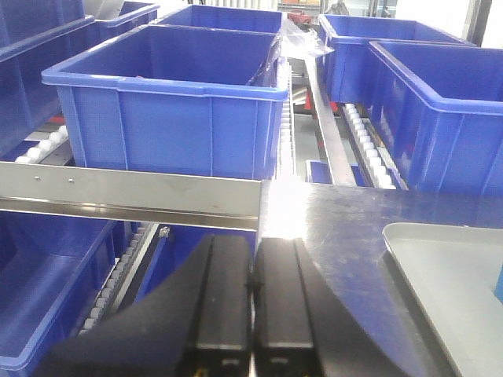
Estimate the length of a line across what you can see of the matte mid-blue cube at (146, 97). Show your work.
Real size ≈ 31.3 cm
Opposite edges: (58, 91), (280, 107)
Size in the image = sqrt((280 - 58)^2 + (107 - 91)^2) = 223 px
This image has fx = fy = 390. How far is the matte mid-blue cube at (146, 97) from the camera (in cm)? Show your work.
Depth = focal length * real size / size in the image = 390 * 31.3 / 223 = 54.7 cm
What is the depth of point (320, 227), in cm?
46.3
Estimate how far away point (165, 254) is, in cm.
108.8
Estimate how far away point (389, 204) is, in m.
0.532
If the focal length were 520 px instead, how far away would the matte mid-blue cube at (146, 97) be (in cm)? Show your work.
Depth = focal length * real size / size in the image = 520 * 31.3 / 223 = 73.0 cm
